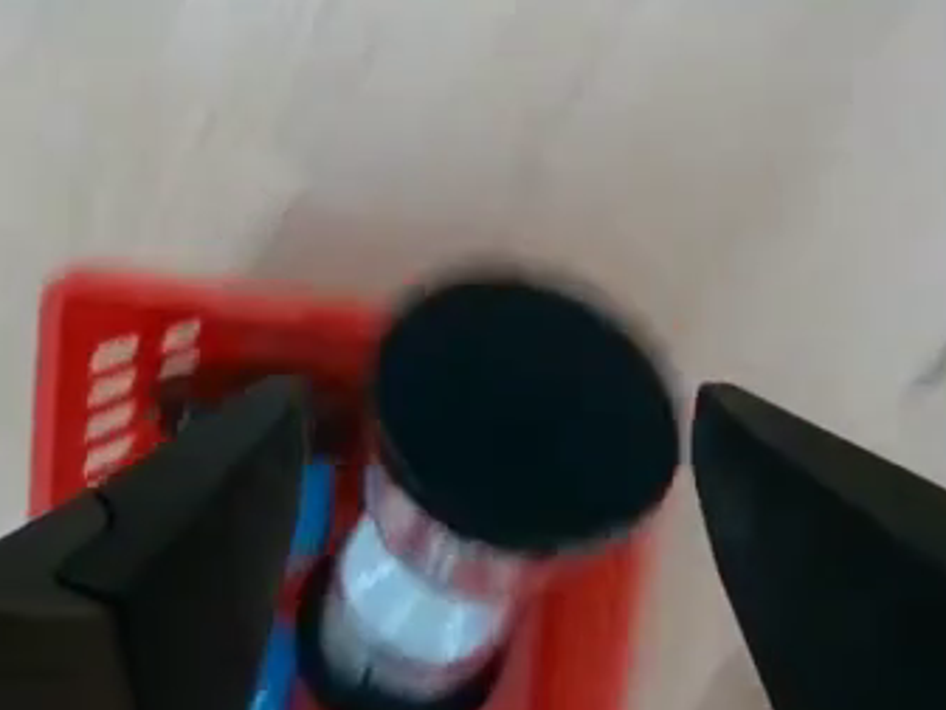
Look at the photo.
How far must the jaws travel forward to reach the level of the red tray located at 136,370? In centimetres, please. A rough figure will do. about 7 cm
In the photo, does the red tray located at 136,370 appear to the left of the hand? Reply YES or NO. YES
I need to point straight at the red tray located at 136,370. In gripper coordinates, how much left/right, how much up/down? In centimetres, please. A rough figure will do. left 7 cm, down 3 cm
